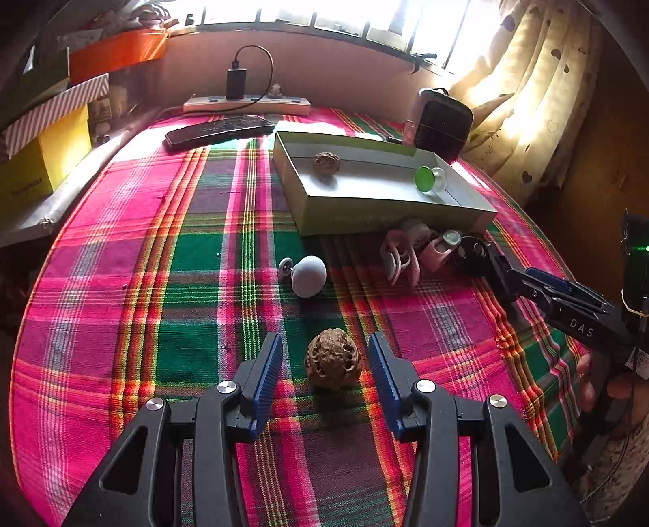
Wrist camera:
Scanning the image from left to right, is the brown walnut passed before the dark phone?
=> no
To make the centring error on the dark phone worse, should the camera be rotated right or left?
=> right
Suppose a robot must pull the green-and-white spool, not push it, so it ends up further off-centre in the image. Which side of the green-and-white spool should the gripper hold, right or left?
=> right
Rebuilding this photo as paper cutout layers, should the green-and-white spool be placed behind the brown walnut?
=> yes
If you push the green-and-white spool toward the centre of the photo, on which side of it are you, left or right?
=> right
